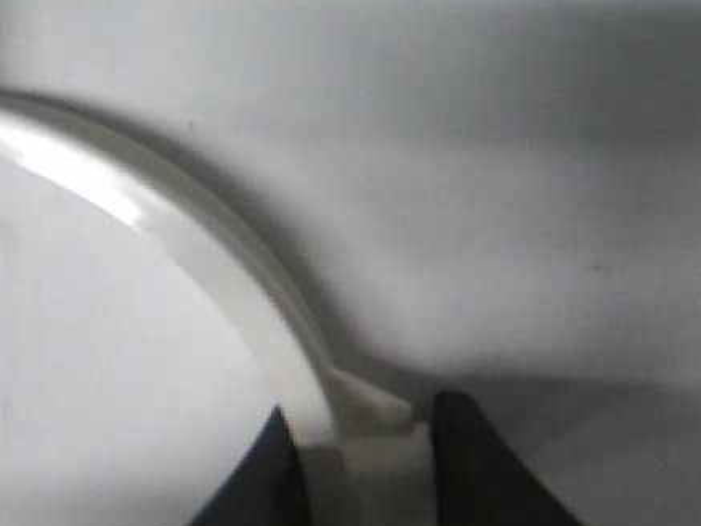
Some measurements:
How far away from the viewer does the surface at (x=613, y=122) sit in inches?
4.8 in.
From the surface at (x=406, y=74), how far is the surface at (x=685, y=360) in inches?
2.6 in.
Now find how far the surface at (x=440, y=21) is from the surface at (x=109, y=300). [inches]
2.6 in.
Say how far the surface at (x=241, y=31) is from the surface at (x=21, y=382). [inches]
2.6 in.
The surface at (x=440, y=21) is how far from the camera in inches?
4.7 in.
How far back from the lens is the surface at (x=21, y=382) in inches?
5.0 in.
